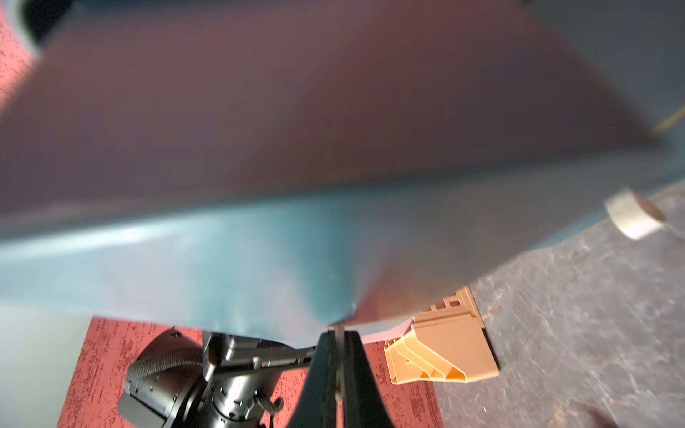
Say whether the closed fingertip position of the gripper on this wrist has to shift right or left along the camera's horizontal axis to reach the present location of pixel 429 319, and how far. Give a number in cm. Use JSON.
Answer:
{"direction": "right", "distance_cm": 12.6}

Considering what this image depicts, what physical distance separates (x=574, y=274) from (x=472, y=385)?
282 mm

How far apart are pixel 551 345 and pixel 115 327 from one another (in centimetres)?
100.5

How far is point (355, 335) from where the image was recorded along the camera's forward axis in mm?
90

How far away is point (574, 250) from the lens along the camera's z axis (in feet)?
0.616

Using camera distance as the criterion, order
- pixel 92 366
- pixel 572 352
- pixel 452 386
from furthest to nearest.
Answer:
pixel 92 366 → pixel 452 386 → pixel 572 352

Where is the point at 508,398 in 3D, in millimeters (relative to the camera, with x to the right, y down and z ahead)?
(209, 215, 292)

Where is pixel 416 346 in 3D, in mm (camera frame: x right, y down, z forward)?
(126, 203, 380)

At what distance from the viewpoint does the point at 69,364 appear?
0.662 metres

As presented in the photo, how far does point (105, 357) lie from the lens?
2.202 feet

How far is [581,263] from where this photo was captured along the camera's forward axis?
184 mm

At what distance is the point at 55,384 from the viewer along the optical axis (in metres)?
0.641

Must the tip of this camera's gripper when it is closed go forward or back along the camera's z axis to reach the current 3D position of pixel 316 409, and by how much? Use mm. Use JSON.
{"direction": "back", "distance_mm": 36}

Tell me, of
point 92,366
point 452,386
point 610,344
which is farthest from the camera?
point 92,366

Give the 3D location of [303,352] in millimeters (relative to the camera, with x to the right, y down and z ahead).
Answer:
(-30, 116, 208)

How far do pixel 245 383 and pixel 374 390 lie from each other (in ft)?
0.597

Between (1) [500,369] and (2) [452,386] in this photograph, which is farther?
(2) [452,386]

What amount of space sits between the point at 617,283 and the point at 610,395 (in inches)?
3.24

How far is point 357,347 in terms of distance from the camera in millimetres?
82

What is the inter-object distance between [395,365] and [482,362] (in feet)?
0.841

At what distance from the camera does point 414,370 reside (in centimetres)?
50.3

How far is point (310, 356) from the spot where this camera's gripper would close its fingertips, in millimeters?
143

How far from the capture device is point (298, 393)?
613 mm

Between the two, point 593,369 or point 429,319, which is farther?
point 429,319

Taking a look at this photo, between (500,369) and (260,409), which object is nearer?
(260,409)

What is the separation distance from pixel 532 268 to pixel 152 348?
37.5 cm

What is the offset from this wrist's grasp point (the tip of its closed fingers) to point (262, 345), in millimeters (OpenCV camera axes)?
(-59, 47, 89)
